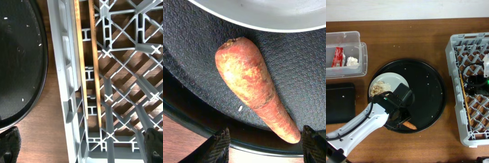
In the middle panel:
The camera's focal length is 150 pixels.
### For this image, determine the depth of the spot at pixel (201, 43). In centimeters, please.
10.8 cm

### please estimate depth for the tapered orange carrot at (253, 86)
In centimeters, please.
9.6 cm

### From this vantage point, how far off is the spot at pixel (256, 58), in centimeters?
9.2 cm

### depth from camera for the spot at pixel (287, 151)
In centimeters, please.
15.3 cm

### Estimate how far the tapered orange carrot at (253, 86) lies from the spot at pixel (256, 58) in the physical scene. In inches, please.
0.7 in

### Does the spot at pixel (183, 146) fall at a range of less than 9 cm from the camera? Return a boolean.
False

